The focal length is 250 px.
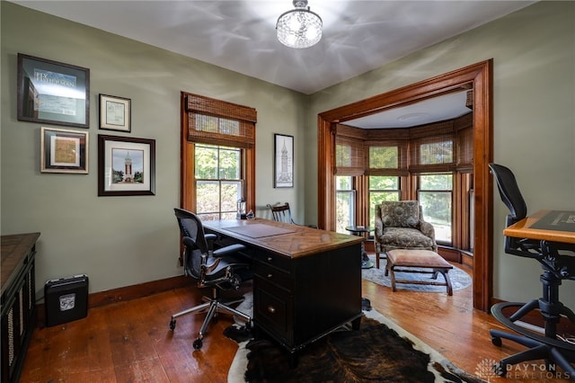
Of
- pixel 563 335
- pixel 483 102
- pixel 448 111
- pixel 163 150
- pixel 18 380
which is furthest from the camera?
pixel 448 111

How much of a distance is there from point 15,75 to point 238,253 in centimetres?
246

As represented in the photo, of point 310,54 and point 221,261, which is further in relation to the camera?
point 310,54

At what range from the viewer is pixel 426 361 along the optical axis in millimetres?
1713

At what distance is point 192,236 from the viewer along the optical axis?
2.03m

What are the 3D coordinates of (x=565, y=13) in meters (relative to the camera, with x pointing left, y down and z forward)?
(-2.23, -1.43, 2.01)

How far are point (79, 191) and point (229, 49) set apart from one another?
216 cm

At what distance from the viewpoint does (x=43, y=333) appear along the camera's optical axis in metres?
2.06

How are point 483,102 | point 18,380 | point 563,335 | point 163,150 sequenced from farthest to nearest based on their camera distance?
point 163,150, point 483,102, point 563,335, point 18,380

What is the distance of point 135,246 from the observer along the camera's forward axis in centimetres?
272

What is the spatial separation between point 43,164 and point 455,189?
5.59 m

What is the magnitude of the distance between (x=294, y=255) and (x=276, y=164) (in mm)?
2454

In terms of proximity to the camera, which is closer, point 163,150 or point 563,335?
point 563,335

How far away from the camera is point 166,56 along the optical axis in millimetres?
2908

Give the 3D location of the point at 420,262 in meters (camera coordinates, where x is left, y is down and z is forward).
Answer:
(-1.58, 0.83, 2.96)

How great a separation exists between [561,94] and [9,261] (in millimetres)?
4083

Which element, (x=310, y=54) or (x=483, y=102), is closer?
(x=483, y=102)

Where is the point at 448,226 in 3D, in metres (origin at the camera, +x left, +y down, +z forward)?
(-2.93, 0.63, 4.56)

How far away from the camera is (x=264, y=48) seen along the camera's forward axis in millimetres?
2871

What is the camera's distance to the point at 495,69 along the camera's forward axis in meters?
2.36

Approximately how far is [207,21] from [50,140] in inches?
71.6

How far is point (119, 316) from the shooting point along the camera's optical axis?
2330mm

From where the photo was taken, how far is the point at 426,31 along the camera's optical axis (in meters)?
2.53
